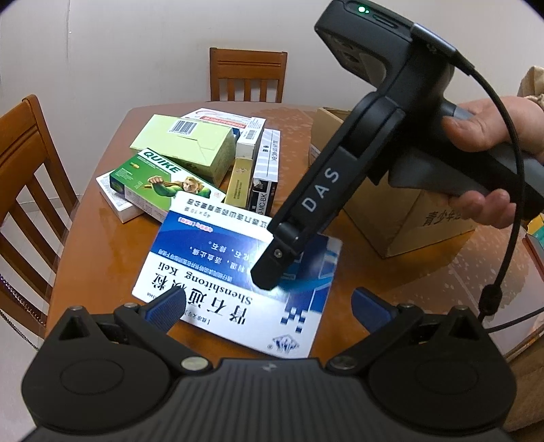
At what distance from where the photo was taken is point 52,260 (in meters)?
0.40

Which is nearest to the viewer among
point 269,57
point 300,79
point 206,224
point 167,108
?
point 206,224

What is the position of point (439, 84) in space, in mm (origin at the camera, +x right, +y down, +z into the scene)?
(80, -68, 85)

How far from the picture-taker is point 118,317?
0.08 meters

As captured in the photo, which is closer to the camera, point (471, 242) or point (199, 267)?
point (199, 267)

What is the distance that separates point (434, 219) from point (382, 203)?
0.08 meters

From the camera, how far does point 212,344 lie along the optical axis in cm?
18.8

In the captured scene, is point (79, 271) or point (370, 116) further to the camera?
point (79, 271)

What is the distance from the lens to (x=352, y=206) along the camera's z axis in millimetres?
322

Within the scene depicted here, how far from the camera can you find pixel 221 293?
173 mm

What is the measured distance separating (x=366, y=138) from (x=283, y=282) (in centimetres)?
11.3

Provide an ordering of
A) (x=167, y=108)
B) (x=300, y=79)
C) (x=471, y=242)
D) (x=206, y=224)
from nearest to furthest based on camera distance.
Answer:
1. (x=206, y=224)
2. (x=471, y=242)
3. (x=167, y=108)
4. (x=300, y=79)

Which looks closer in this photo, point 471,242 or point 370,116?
point 370,116

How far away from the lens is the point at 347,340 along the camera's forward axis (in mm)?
205

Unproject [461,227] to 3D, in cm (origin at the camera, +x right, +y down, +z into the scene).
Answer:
(31.7, -0.1, 33.3)

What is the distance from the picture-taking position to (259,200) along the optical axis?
0.27m

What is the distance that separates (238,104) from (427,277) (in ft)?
2.08

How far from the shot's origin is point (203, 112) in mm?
449

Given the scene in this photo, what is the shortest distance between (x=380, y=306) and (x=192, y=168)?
271 millimetres

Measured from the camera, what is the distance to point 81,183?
1.22 meters

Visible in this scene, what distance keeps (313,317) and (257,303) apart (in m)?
0.04

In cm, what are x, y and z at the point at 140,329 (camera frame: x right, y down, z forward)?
(-4.5, 3.5, 7.5)

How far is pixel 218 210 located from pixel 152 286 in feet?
0.26
